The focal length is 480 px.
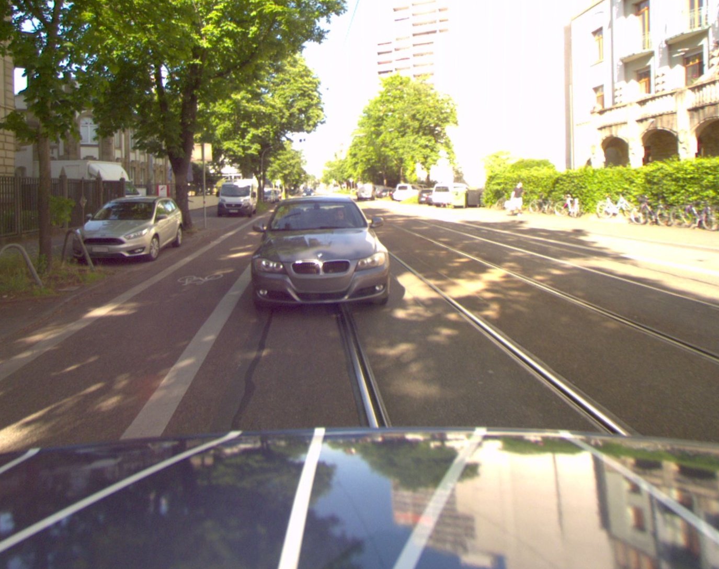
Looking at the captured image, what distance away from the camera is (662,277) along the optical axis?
8.85 m

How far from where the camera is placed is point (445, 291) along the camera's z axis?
7.73m

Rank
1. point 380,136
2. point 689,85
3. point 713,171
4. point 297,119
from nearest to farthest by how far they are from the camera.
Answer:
1. point 713,171
2. point 689,85
3. point 297,119
4. point 380,136

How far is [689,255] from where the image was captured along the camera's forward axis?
38.0 ft

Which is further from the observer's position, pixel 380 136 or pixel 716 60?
pixel 380 136

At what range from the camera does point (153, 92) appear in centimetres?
1697

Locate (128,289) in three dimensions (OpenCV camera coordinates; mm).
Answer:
(-4276, 66, 8606)

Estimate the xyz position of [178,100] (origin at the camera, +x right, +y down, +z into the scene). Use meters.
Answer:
(-7.08, -7.05, 16.91)

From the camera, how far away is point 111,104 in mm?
14159

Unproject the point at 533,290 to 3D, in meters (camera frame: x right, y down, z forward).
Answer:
(2.67, 0.02, 7.86)

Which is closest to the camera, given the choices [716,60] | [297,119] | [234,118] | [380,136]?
[716,60]

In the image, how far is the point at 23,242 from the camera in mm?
13281

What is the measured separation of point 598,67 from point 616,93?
2.47 m

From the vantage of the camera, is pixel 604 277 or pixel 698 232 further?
pixel 698 232

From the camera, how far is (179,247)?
13314 mm

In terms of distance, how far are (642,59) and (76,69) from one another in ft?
86.5

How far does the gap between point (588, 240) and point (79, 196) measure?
57.4 ft

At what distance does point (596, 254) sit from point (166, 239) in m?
10.4

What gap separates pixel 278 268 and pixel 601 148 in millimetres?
25028

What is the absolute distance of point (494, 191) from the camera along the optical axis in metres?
29.6

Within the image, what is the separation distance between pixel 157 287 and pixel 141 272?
178cm

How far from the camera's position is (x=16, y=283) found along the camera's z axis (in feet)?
24.7

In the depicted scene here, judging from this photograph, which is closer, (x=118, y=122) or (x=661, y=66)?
(x=118, y=122)
